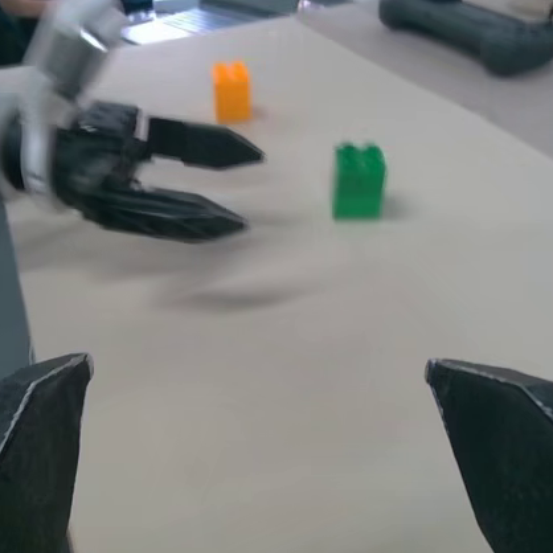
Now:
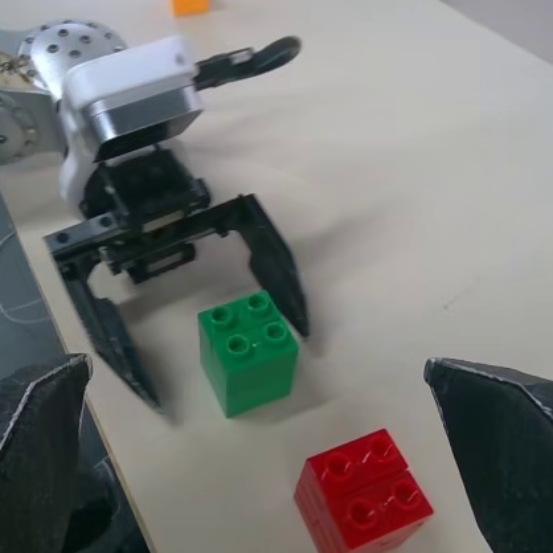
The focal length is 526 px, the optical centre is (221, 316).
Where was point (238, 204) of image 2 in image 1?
moved
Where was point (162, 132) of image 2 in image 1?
moved
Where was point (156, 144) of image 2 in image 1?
moved
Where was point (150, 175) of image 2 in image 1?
moved
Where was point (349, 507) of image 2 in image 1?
out of view
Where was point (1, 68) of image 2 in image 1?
moved
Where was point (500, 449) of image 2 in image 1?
on the gripper
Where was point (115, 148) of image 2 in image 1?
moved
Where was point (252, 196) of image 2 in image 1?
moved
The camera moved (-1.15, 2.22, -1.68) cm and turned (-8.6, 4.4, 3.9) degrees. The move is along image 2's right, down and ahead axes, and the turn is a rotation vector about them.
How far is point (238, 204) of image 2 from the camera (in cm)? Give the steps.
Same point in image 1: it moved, so can't triangulate
Estimated depth ~ 24.6 cm
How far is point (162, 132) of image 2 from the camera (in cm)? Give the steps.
Same point in image 1: it moved, so can't triangulate
Estimated depth ~ 20.5 cm
